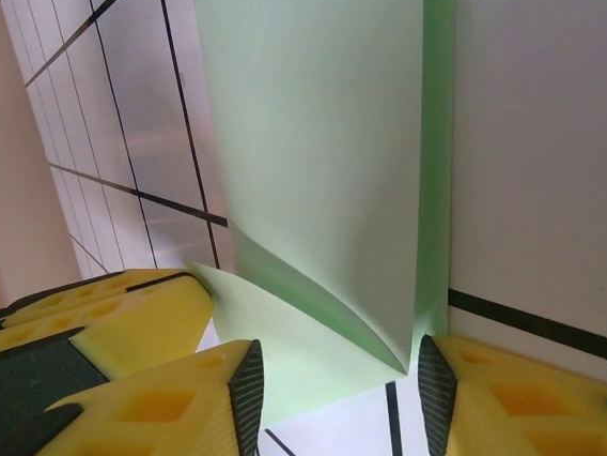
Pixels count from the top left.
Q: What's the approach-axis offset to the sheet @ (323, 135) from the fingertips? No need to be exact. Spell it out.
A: three centimetres
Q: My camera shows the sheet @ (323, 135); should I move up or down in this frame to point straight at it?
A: up
